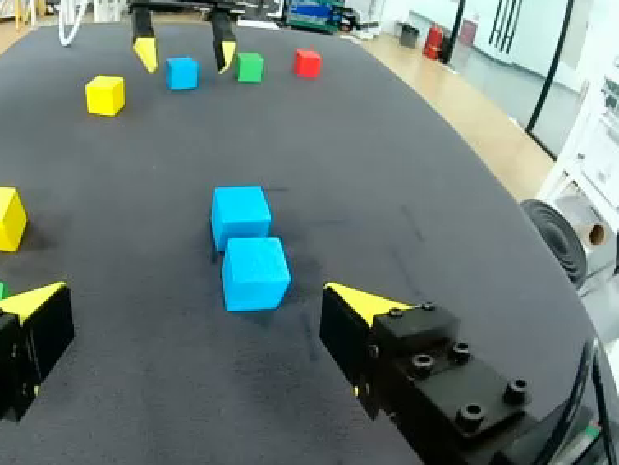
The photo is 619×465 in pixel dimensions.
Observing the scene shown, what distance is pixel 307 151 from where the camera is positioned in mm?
320

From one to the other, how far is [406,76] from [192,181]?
3309 mm

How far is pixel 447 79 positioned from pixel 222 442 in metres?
3.985

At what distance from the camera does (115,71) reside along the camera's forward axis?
0.349 meters

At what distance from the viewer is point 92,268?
0.575ft

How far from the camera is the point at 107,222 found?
20.1cm

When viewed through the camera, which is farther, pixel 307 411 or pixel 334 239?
pixel 334 239

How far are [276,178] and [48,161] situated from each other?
19.2cm

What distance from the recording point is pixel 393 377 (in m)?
0.071

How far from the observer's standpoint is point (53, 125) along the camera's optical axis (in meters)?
0.249

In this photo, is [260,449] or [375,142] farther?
[375,142]

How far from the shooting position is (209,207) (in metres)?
0.237

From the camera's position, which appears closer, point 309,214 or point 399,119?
point 309,214

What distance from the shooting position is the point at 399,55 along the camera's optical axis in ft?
11.868

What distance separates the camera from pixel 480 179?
0.373 metres

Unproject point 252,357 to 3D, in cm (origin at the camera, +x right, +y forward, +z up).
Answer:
(-2.6, 17.4, -6.6)

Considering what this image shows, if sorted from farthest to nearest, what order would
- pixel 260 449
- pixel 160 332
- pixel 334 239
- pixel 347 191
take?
pixel 347 191
pixel 334 239
pixel 160 332
pixel 260 449

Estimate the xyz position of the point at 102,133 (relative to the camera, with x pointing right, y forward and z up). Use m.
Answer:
(-0.183, 0.260, 0.085)

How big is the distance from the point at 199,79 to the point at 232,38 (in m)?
0.068

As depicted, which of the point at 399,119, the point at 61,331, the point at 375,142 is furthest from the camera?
the point at 399,119

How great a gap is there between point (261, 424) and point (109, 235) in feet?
0.485

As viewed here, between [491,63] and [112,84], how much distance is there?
4.351m

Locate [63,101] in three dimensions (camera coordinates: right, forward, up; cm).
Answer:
(-25.7, 28.0, 13.5)
